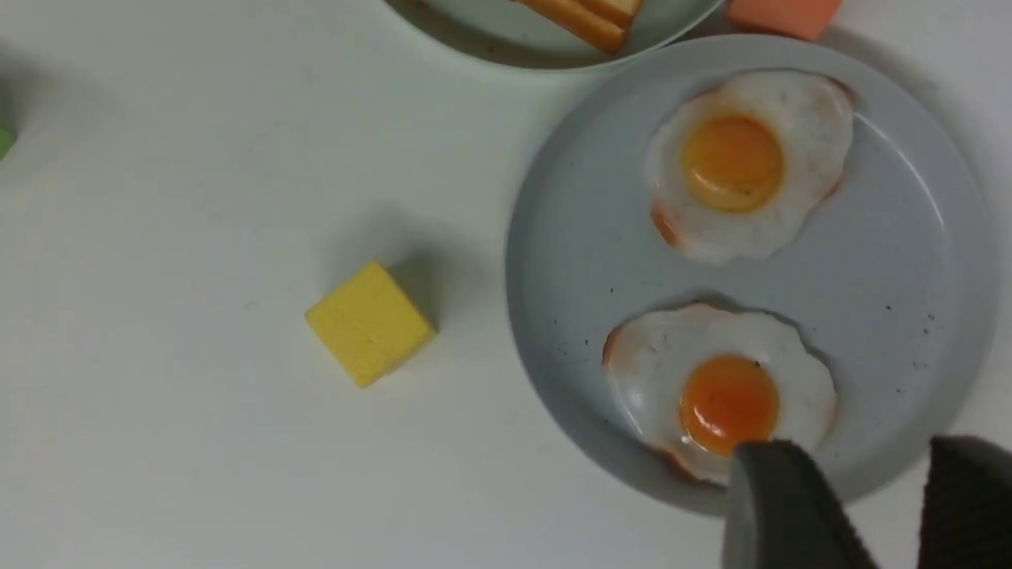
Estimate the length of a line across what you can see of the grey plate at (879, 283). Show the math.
Physical size ≈ 19.0 cm
Opposite edges: (508, 297), (992, 244)
Size in the image = √((992 - 508)² + (297 - 244)²) = 487 px
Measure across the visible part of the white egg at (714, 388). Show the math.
Physical size ≈ 7.7 cm
Opposite edges: (625, 421), (810, 353)
Size in the image = √((810 - 625)² + (421 - 353)²) = 197 px
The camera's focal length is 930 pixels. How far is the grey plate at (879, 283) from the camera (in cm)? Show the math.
Depth = focal length · physical size / size in the image = 930 · 19.0 / 487 = 36.3 cm
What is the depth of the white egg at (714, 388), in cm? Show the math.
Depth = focal length · physical size / size in the image = 930 · 7.7 / 197 = 36.4 cm
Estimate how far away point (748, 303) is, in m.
0.376
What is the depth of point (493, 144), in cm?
38.9
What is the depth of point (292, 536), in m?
0.373
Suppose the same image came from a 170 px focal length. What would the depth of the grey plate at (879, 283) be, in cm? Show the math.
Depth = focal length · physical size / size in the image = 170 · 19.0 / 487 = 6.6 cm
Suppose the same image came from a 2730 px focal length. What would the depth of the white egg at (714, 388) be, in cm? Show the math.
Depth = focal length · physical size / size in the image = 2730 · 7.7 / 197 = 106.7 cm
